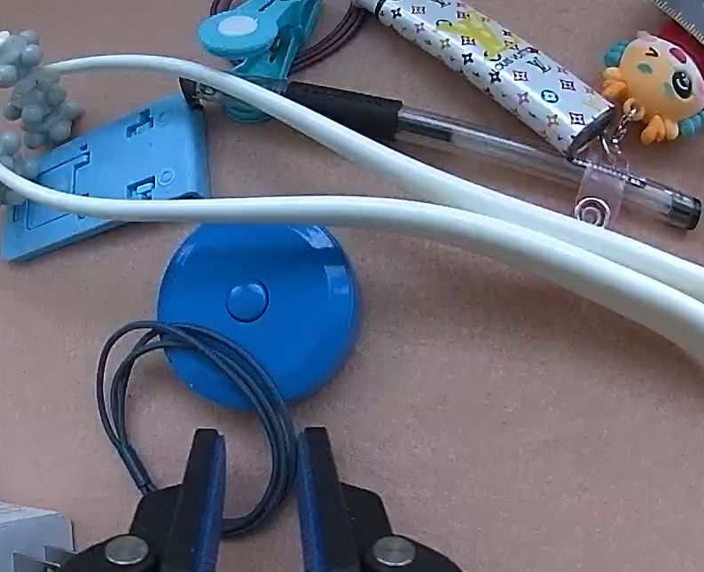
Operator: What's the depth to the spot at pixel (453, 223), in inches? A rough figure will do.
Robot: The distance between the lens and the spot at pixel (453, 223) is 4 in.
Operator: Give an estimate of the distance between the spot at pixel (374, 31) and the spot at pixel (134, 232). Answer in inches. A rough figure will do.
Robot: The actual distance between the spot at pixel (374, 31) and the spot at pixel (134, 232) is close to 4 in.
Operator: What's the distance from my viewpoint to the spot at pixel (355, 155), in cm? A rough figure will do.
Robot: From the lens, the spot at pixel (355, 155) is about 12 cm away.
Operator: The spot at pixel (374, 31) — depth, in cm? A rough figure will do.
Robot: In this image, the depth of the spot at pixel (374, 31) is roughly 15 cm.
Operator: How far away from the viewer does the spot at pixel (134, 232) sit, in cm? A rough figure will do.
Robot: Measured from the camera, the spot at pixel (134, 232) is 15 cm away.
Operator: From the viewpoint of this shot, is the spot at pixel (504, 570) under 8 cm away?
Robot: No.
